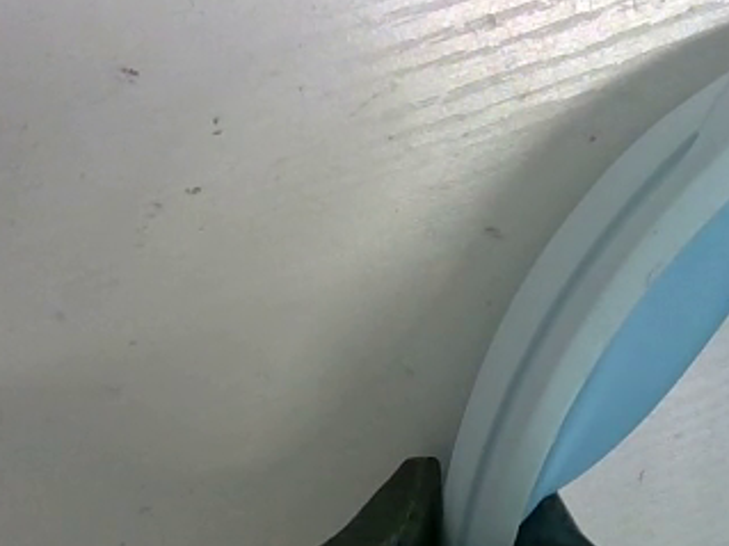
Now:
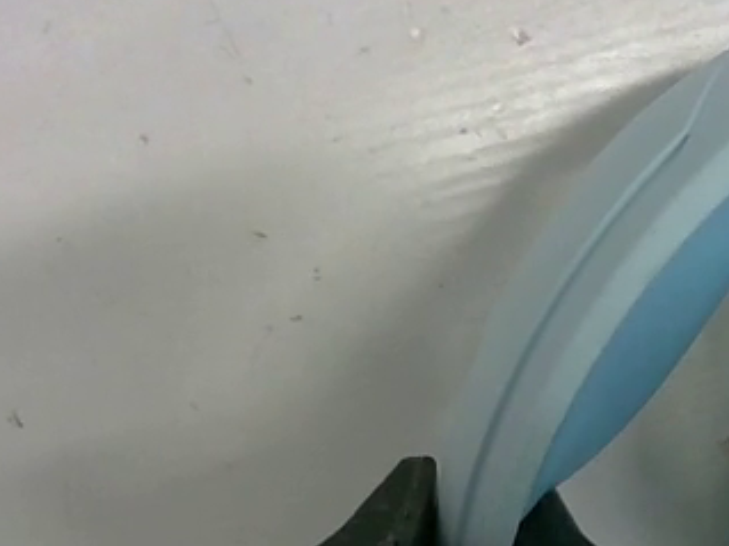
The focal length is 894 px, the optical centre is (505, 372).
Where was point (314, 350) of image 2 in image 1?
[223, 232]
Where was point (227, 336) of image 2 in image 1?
[100, 218]
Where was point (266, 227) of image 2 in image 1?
[140, 59]
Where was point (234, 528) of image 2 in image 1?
[137, 469]
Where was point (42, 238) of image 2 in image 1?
out of view
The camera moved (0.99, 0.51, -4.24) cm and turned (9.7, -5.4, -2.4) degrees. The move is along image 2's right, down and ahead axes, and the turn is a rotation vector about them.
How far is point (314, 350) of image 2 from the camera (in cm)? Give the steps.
Match in image 1: (223, 232)
Lens distortion: small
Without the rotation = (223, 232) rotated by (-9.7, 5.4, 2.4) degrees = (319, 377)
Parallax in y = 377 - 350 = 27 px
Pixels from centre = 377 - 372 = 5 px
Depth = (focal length * move down - pixels from centre * move ahead) / parallax = (894 * 0.51 - 5 * (-4.24)) / 27 = (455.94 - (-21.2)) / 27 = 477.14 / 27 = 17.7 cm
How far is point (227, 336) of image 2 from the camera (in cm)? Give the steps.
Match in image 1: (100, 218)
Lens distortion: small
Without the rotation = (100, 218) rotated by (-9.7, 5.4, 2.4) degrees = (206, 359)
Parallax in y = 359 - 336 = 23 px
Pixels from centre = 359 - 372 = -13 px
Depth = (focal length * move down - pixels from centre * move ahead) / parallax = (894 * 0.51 - (-13) * (-4.24)) / 23 = (455.94 - 55.12) / 23 = 400.82 / 23 = 17.4 cm
